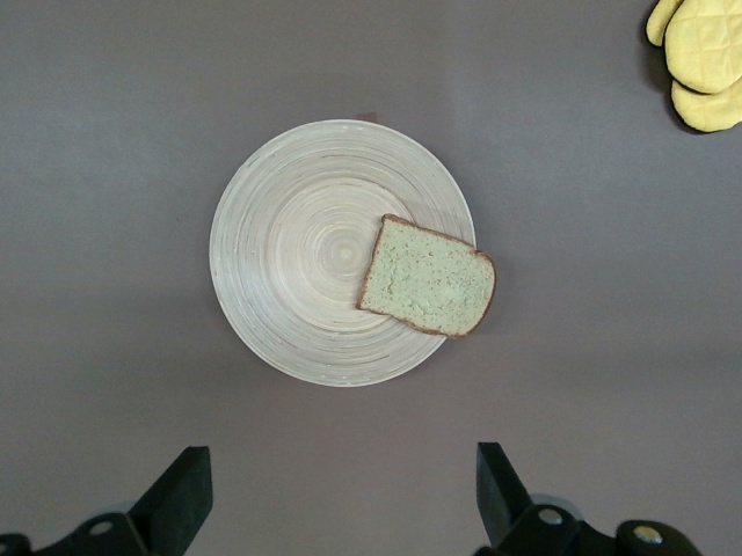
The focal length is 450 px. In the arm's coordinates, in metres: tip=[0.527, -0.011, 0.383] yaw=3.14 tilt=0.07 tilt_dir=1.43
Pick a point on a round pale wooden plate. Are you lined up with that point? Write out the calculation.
Round pale wooden plate: at (302, 254)
Spot straight below the gripper: (368, 288)
Gap right in the image ≈ -0.079 m
Gap up in the image ≈ 0.040 m
Image right, in the arm's axes = (cos(yaw), sin(yaw)) = (cos(3.14), sin(3.14)) = (-1.000, 0.002)
Image up, in the arm's axes = (-sin(yaw), cos(yaw)) = (-0.002, -1.000)
Move = gap right × image right + gap up × image up = -0.079 × (-1.000, 0.002) + 0.040 × (-0.002, -1.000) = (0.079, -0.040) m
New position = tip + move = (0.527, -0.011) + (0.079, -0.040) = (0.606, -0.051) m
Length of the move = √(0.079² + (-0.040)²) = 0.089 m
Lined up (within 0.02 m)? 0.089 ≥ 0.02, so no
